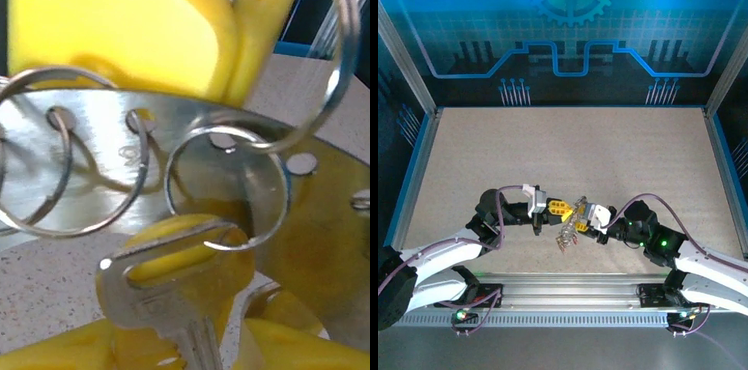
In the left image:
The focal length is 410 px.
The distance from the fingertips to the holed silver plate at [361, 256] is 4 cm.
